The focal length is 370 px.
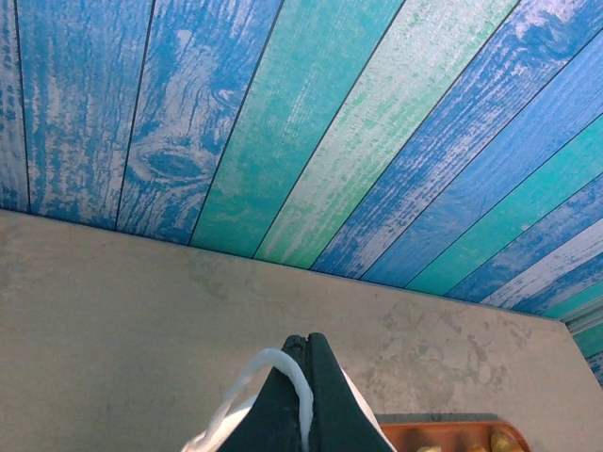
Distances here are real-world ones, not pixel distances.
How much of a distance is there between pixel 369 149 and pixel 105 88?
0.28 metres

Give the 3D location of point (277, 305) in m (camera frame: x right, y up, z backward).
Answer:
(-0.034, -0.106, -0.493)

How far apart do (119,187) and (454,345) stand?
0.55 meters

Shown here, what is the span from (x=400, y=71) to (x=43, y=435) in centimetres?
45.8

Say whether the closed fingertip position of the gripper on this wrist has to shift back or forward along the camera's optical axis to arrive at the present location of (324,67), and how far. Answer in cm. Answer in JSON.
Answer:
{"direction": "forward", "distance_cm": 25.3}

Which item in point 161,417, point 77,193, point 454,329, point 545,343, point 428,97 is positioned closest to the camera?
point 161,417

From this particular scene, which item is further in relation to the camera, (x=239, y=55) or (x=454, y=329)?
(x=454, y=329)

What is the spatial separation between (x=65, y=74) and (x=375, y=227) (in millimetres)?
401

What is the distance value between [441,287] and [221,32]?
55.7 cm

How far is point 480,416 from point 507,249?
262 mm

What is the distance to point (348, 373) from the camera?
1.561ft

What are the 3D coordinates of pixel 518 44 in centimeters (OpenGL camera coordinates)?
(20.6, 17.4, -34.9)

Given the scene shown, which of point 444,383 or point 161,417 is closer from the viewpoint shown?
point 161,417

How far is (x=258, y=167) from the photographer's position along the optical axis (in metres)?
0.43

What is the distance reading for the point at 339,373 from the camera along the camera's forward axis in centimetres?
7.2

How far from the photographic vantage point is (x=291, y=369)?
0.07 meters

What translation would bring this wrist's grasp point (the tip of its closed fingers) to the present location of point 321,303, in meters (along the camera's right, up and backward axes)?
(0.026, -0.078, -0.432)

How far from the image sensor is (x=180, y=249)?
482 mm

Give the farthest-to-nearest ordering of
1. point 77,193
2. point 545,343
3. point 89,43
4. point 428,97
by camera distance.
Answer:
point 545,343, point 77,193, point 428,97, point 89,43

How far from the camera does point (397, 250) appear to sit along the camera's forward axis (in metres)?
0.58

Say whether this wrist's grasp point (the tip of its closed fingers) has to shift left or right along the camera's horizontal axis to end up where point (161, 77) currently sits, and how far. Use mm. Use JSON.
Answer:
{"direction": "left", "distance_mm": 132}

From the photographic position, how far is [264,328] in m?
0.46

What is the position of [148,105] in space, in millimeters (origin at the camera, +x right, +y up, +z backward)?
(-152, 118, -358)

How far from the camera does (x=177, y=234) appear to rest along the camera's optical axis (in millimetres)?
497

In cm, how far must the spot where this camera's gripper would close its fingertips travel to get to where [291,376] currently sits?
2.6

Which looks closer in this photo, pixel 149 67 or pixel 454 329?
pixel 149 67

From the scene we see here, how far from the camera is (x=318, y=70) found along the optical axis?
13.74 inches
